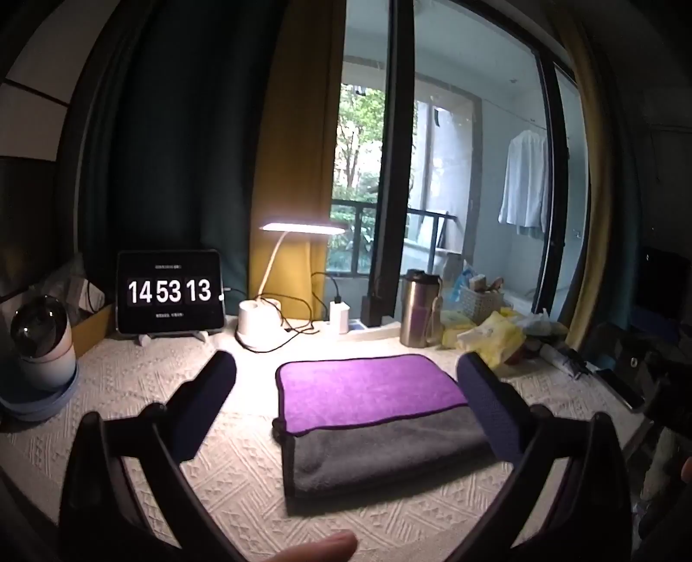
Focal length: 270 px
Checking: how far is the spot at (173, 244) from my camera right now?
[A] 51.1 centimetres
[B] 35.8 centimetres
[A] 51.1 centimetres
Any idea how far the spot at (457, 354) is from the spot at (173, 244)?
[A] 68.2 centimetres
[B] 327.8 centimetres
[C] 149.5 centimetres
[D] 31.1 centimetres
[A] 68.2 centimetres
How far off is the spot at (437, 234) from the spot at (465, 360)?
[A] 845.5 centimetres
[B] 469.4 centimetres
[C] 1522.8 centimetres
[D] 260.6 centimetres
[D] 260.6 centimetres
